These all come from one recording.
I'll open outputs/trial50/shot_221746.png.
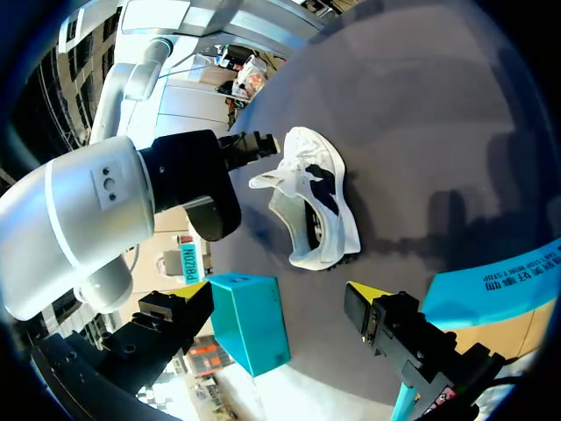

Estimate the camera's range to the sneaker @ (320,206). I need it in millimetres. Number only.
279
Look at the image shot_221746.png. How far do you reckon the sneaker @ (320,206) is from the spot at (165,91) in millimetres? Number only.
3058
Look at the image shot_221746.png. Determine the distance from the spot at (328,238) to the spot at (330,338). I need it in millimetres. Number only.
266
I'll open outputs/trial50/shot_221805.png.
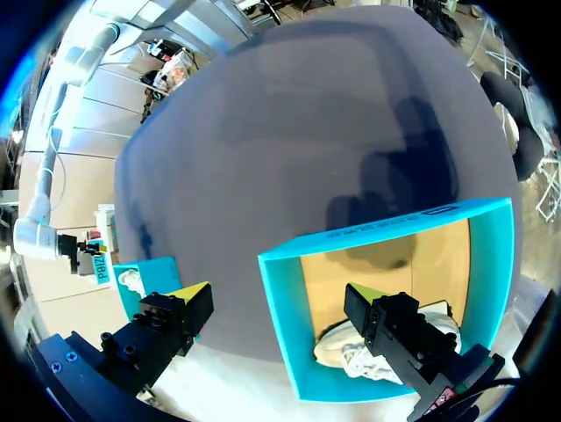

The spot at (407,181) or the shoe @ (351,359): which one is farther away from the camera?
spot at (407,181)
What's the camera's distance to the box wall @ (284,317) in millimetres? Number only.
240
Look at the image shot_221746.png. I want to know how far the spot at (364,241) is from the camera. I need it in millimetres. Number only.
300
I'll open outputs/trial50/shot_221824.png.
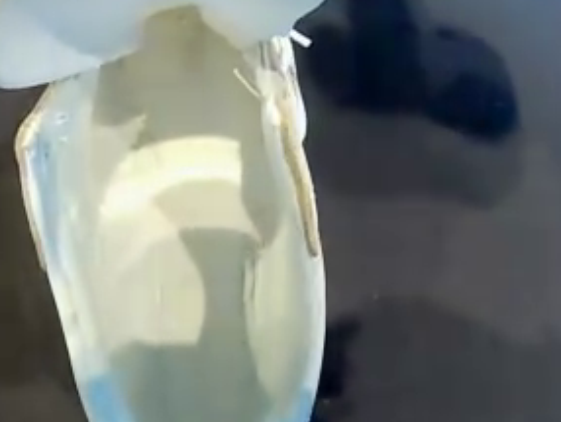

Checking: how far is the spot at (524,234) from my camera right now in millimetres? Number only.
246
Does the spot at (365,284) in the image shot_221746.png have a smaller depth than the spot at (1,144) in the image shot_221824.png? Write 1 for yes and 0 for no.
0
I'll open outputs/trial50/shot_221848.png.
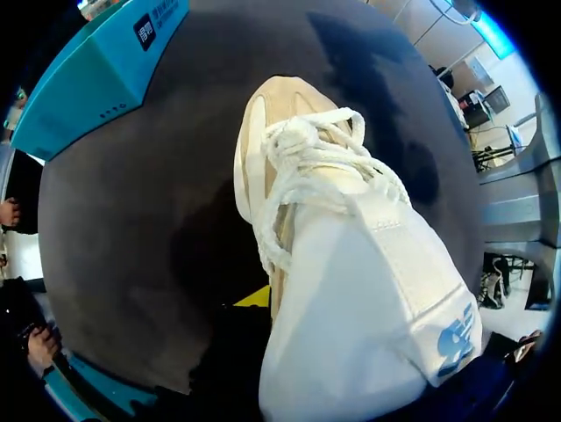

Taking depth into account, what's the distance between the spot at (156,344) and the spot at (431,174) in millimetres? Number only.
433
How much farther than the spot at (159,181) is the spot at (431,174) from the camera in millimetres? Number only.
44
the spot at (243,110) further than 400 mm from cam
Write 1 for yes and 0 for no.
0
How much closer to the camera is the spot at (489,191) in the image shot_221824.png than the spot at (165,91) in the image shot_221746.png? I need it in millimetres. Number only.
1691
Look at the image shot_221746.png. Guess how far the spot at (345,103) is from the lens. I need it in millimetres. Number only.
310
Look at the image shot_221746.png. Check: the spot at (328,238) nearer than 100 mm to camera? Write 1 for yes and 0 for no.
0
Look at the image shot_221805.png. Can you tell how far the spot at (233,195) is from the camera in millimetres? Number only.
414
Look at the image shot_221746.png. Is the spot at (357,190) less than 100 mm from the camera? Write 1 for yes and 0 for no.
0
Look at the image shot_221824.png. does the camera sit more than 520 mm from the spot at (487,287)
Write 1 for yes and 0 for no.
0
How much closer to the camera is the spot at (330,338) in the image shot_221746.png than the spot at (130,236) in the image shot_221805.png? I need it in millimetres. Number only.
326
